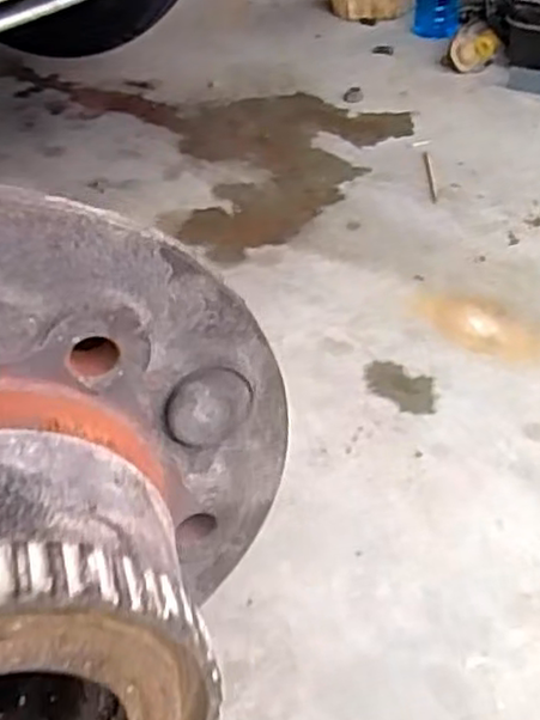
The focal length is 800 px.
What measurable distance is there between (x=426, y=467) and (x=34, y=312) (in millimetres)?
723

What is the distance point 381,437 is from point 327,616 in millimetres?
219

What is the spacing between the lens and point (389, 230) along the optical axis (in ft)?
3.830

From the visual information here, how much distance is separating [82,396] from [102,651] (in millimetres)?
54

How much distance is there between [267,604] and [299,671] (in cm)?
6.7

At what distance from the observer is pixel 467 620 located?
0.718 m

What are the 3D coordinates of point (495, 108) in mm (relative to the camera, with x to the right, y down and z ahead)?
(427, -481, 1453)

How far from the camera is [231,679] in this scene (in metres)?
0.704

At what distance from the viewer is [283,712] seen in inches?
26.87

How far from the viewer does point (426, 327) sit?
1.010m

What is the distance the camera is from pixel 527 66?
1.501 m

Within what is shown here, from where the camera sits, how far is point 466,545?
773 mm

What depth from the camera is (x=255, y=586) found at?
0.764 metres

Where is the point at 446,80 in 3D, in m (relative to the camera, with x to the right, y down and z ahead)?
(0.359, -0.572, 1.554)

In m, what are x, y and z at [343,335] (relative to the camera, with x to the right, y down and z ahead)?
(0.093, -0.035, 1.009)

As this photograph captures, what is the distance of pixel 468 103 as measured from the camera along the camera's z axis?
147.0cm

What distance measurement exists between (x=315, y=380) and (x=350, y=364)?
0.051 metres
